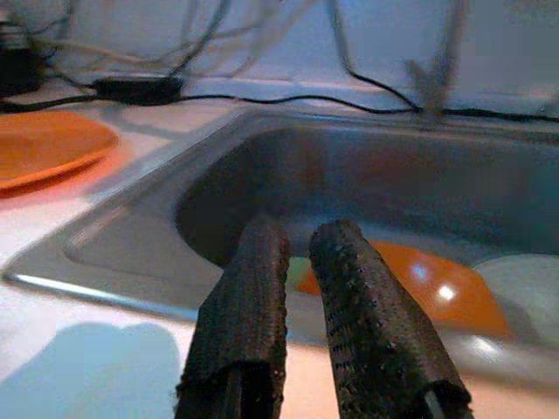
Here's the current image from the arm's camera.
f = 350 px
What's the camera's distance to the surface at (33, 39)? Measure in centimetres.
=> about 63.9 cm
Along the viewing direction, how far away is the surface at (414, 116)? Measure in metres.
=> about 0.524 m
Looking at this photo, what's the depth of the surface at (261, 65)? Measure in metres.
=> about 0.578 m
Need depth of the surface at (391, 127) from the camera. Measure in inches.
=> about 19.2 in
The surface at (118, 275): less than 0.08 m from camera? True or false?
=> false
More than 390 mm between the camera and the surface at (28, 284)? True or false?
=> false
